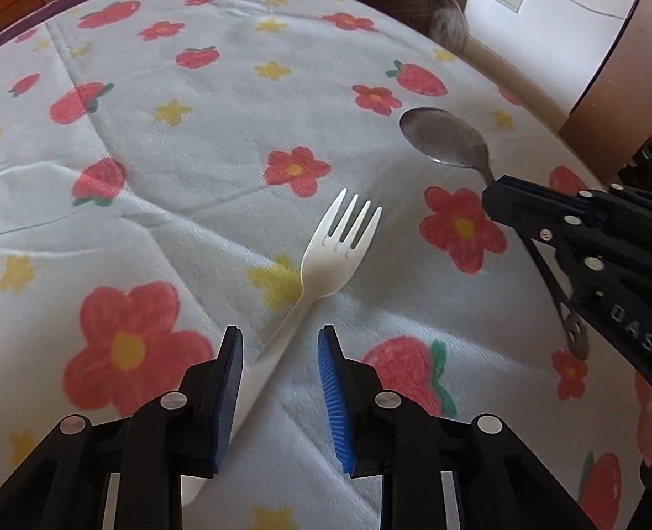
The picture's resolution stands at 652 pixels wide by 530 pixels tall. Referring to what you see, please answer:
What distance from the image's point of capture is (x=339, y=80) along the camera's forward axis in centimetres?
22.2

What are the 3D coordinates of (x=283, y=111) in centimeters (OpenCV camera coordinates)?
(-2.5, -9.6, 19.7)

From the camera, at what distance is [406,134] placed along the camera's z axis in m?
0.159

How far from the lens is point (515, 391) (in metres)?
0.143

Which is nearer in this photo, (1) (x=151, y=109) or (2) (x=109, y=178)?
(2) (x=109, y=178)

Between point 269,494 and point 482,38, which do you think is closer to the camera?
point 269,494

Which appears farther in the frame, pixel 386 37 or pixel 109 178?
pixel 386 37

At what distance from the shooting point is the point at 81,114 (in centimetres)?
17.4

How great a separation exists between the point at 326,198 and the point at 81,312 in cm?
13.3

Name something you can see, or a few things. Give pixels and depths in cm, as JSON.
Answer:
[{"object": "white cloth", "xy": [183, 141], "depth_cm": 17.4}, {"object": "white plastic fork", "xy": [332, 257], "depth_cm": 15.1}, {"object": "spoon", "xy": [445, 141], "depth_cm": 15.6}]

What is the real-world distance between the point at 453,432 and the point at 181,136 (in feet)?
0.635

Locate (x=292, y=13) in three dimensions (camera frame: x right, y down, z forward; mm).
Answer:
(-25, -251, 272)

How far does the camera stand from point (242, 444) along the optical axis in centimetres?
11.6

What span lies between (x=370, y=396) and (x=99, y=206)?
158mm

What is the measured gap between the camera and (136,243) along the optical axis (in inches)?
5.61

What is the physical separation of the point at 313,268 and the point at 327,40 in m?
0.222

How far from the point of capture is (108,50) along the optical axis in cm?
21.2

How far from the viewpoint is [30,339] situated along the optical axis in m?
0.111
